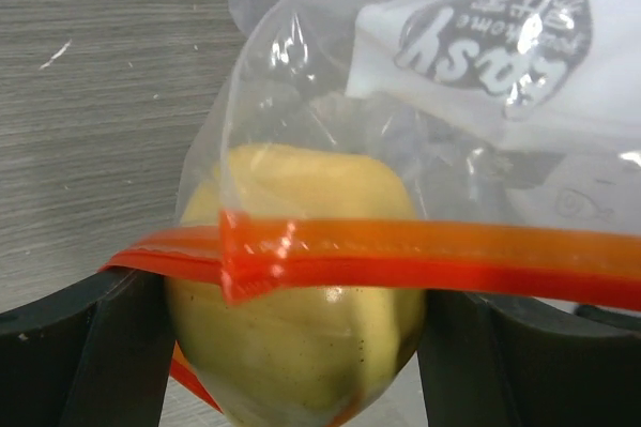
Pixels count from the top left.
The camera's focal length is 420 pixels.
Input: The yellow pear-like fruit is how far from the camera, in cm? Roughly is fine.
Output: 10 cm
